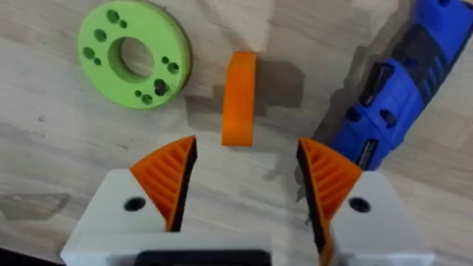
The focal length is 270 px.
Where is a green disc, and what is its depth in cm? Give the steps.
Position in the image: (120, 21)
Edge pixels: (79, 55), (189, 55)
Span in the image = 189 - 79 = 110 px
Actual span: about 9.0 cm
Depth = focal length * actual span / span in the image = 270 * 9.0 / 110 = 22.1 cm
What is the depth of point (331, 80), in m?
0.24
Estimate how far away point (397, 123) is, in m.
0.21
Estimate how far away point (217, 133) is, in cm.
27.3
